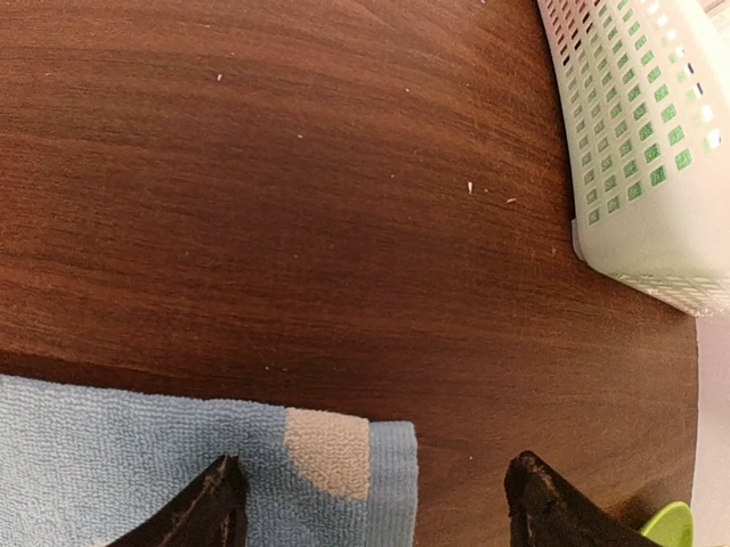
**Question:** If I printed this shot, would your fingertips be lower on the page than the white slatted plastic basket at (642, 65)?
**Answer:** yes

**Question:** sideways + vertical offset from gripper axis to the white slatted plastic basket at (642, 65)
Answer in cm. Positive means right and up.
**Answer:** [+11.3, +11.9]

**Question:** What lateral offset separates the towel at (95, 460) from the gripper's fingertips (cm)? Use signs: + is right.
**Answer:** -7.5

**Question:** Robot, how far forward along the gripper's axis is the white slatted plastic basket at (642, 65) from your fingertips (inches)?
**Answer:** 3.2

